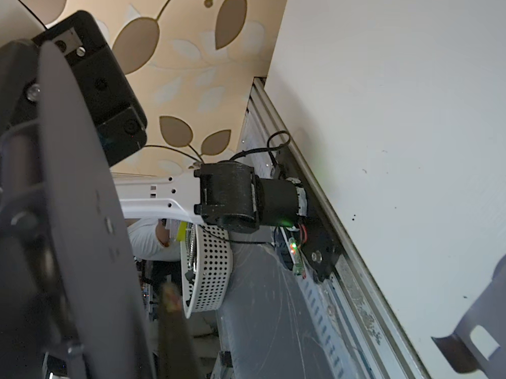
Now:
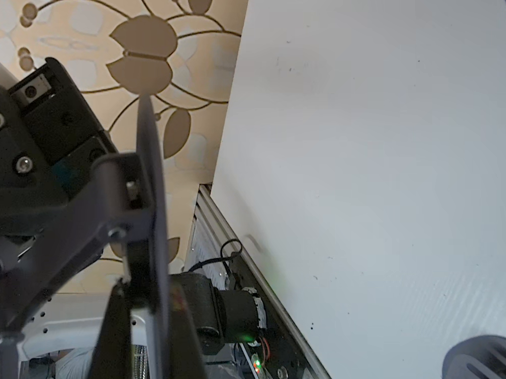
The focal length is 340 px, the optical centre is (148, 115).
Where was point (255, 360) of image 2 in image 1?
[292, 242]
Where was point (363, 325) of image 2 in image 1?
[410, 221]
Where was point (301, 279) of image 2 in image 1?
[349, 172]
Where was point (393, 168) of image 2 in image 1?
[485, 44]
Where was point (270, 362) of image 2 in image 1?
[306, 245]
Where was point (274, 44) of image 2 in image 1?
out of view
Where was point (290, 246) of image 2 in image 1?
[342, 139]
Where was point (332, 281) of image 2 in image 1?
[383, 175]
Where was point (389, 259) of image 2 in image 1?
[456, 153]
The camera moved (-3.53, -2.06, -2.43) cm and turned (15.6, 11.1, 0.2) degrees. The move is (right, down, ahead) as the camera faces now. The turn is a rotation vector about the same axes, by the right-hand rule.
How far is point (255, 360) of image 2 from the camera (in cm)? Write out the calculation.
In image 1: (292, 242)
Lens distortion: small, but non-square pixels can throw off triangulation
Depth ≈ 48.5 cm
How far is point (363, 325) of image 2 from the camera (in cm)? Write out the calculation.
In image 1: (410, 221)
Lens distortion: small, but non-square pixels can throw off triangulation
Depth ≈ 33.1 cm
